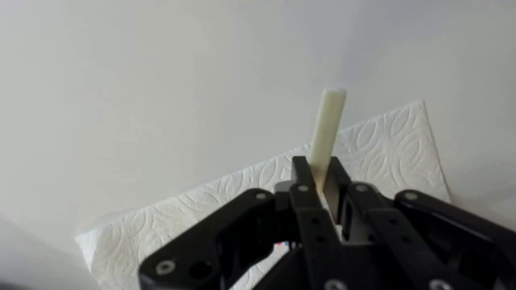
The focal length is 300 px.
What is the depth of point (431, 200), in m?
0.118
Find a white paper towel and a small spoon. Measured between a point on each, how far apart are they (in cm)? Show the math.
White paper towel: at (387, 157), depth ~ 22.5 cm
Small spoon: at (328, 125), depth ~ 14.6 cm
Offset across the image ~ 6.5 cm
Depth offset = 22.5 - 14.6 = 7.9 cm
Distance = sqrt(offset across the image**2 + depth offset**2) = sqrt(6.5**2 + 7.9**2) = 10.2 cm
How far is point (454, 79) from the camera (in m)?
0.215
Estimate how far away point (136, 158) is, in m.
0.215
